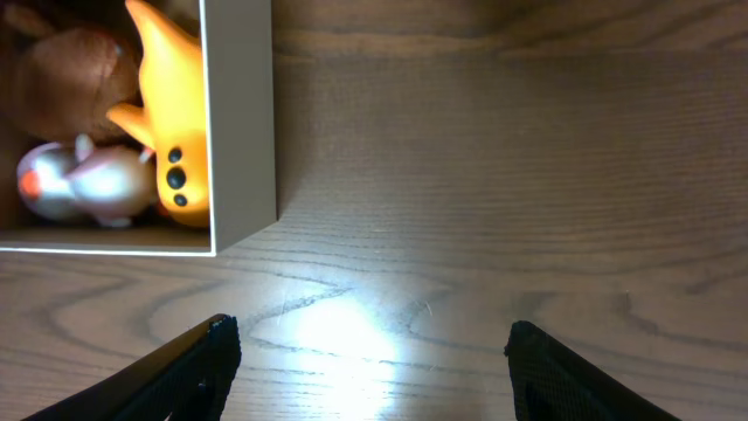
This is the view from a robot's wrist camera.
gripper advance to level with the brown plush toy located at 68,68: 171 mm
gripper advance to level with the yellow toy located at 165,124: 173 mm
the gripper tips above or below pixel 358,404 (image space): Above
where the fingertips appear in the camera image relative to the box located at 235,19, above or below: Below
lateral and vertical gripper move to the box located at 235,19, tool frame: Left 83 mm / up 81 mm
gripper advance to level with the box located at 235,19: 182 mm
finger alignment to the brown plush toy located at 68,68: Left 186 mm / up 54 mm
